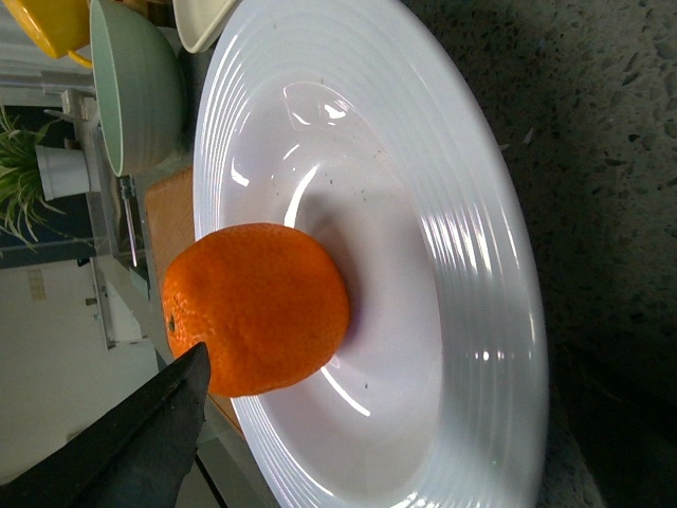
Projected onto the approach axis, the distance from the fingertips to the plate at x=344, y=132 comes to 3.1 inches.
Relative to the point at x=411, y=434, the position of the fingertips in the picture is higher.
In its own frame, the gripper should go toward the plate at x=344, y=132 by 0.2 inches left and 1.3 inches up.
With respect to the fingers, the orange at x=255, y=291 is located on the left.
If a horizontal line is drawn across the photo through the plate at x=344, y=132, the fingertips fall below it.
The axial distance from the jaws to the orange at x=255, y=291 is 1.8 inches.
